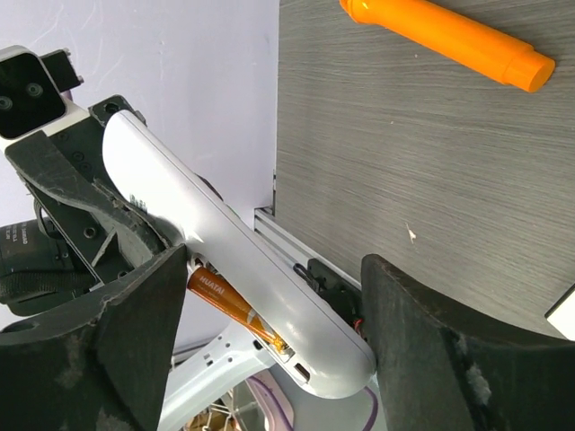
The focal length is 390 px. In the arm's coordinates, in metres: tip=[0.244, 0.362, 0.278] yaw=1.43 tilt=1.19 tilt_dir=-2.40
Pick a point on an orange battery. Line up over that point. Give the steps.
Orange battery: at (208, 286)
Going straight down, the gripper lands at: (273, 260)
Gap right in the image ≈ -0.005 m
Gap up in the image ≈ -0.009 m
Image right, in the arm's axes = (cos(yaw), sin(yaw)) = (cos(1.43), sin(1.43)) = (0.140, 0.990)
Image up, in the arm's axes = (-sin(yaw), cos(yaw)) = (-0.990, 0.140)
Move = gap right × image right + gap up × image up = -0.005 × (0.140, 0.990) + (-0.009) × (-0.990, 0.140) = (0.008, -0.006) m
Target = tip + move = (0.244, 0.362) + (0.008, -0.006) = (0.252, 0.356) m
Length of the move = √(0.008² + (-0.006)²) = 0.010 m
Lined up already (within 0.02 m)? 0.010 < 0.02, so yes
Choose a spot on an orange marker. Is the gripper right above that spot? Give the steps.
Orange marker: at (476, 45)
Going straight down, the gripper lands at: (273, 260)
Gap right in the image ≈ -0.095 m, after correcting for the viewing angle (in raw pixels, the point is right of the landing spot)
Gap up in the image ≈ 0.110 m
Image right, in the arm's axes = (cos(yaw), sin(yaw)) = (cos(1.43), sin(1.43)) = (0.140, 0.990)
Image up, in the arm's axes = (-sin(yaw), cos(yaw)) = (-0.990, 0.140)
Move = gap right × image right + gap up × image up = -0.095 × (0.140, 0.990) + 0.110 × (-0.990, 0.140) = (-0.122, -0.079) m
Target = tip + move = (0.244, 0.362) + (-0.122, -0.079) = (0.122, 0.283) m
Length of the move = √((-0.122)² + (-0.079)²) = 0.145 m
Lined up (within 0.02 m)? 0.145 ≥ 0.02, so no
